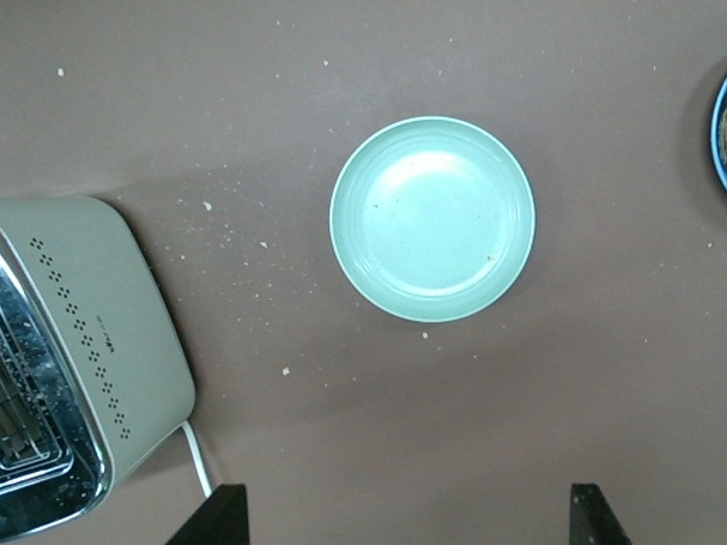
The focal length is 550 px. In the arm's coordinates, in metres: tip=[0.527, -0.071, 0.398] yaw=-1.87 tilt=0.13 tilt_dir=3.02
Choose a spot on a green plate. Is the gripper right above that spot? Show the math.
Green plate: at (431, 220)
Going straight down, the gripper lands at: (425, 266)
Gap right in the image ≈ 0.008 m
Gap up in the image ≈ 0.046 m
Image right, in the arm's axes = (cos(yaw), sin(yaw)) = (cos(-1.87), sin(-1.87)) = (-0.295, -0.956)
Image up, in the arm's axes = (-sin(yaw), cos(yaw)) = (0.956, -0.295)
Move = gap right * image right + gap up * image up = 0.008 * (-0.295, -0.956) + 0.046 * (0.956, -0.295) = (0.042, -0.021) m
Goal = tip + move = (0.527, -0.071) + (0.042, -0.021) = (0.569, -0.092) m
Length of the move = sqrt(0.042^2 + (-0.021)^2) = 0.047 m
Lined up (within 0.02 m)? 0.047 >= 0.02, so no
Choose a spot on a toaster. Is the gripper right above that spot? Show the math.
Toaster: at (76, 355)
Going straight down, the gripper lands at: (425, 266)
Gap right in the image ≈ -0.254 m
Gap up in the image ≈ -0.030 m
Image right, in the arm's axes = (cos(yaw), sin(yaw)) = (cos(-1.87), sin(-1.87)) = (-0.295, -0.956)
Image up, in the arm's axes = (-sin(yaw), cos(yaw)) = (0.956, -0.295)
Move = gap right * image right + gap up * image up = -0.254 * (-0.295, -0.956) + (-0.030) * (0.956, -0.295) = (0.046, 0.252) m
Goal = tip + move = (0.527, -0.071) + (0.046, 0.252) = (0.573, 0.181) m
Length of the move = sqrt(0.046^2 + 0.252^2) = 0.256 m
Lined up (within 0.02 m)? 0.256 >= 0.02, so no
